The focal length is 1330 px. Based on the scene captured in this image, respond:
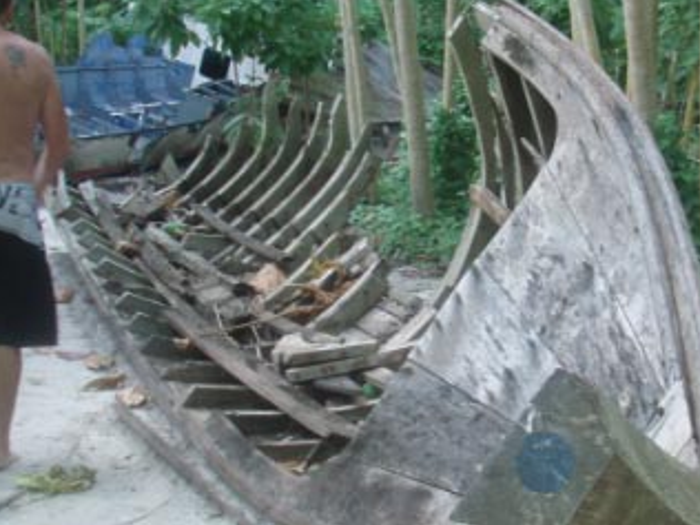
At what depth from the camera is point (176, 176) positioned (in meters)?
11.6

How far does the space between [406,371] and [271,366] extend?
213 cm

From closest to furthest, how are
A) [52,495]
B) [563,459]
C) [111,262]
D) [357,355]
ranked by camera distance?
1. [563,459]
2. [52,495]
3. [357,355]
4. [111,262]

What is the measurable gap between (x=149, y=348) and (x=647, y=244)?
2643 mm

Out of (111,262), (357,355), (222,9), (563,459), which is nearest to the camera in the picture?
(563,459)

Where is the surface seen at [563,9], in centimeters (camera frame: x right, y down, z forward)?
(137, -161, 847)

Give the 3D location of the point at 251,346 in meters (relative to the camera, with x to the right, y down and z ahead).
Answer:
(-0.48, 0.41, 6.51)

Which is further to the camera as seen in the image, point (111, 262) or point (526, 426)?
point (111, 262)

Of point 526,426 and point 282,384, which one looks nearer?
point 526,426

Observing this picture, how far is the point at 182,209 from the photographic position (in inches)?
404

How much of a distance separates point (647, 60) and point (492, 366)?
3.02 metres

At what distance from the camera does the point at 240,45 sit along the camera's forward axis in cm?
1159

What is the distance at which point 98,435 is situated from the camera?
5.02 metres

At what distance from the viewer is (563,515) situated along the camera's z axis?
87.2 inches

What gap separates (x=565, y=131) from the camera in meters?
4.51

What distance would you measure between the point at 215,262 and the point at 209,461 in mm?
4206

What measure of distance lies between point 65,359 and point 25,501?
75.0 inches

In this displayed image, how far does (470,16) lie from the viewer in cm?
571

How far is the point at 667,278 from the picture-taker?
11.6 ft

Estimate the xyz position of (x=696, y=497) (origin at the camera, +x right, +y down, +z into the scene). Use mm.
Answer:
(661, 448, 2478)

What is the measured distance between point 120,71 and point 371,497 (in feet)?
40.3

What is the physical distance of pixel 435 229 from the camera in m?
9.12

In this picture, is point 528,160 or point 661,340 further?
point 528,160
